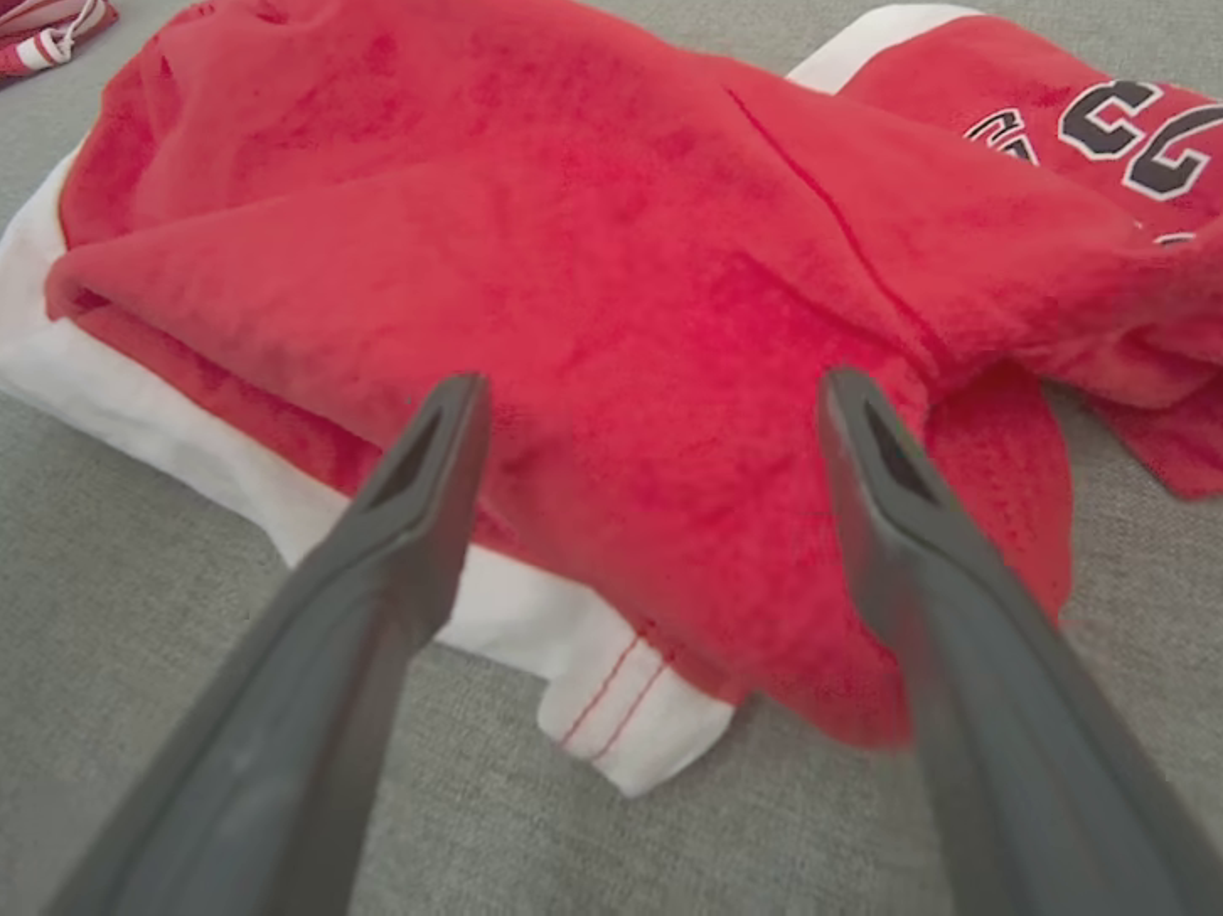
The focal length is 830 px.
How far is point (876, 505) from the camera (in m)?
0.087
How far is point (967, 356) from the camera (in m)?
0.124
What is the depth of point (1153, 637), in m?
0.124
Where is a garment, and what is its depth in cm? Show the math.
Position in the image: (615, 244)
Edge pixels: (562, 749), (781, 76)
Size in pixels = sqrt((781 - 562)^2 + (749 - 76)^2) = 708 px
Physical size: about 12.7 cm
Distance from the camera = focal length * physical size / size in pixels = 830 * 12.7 / 708 = 14.9 cm
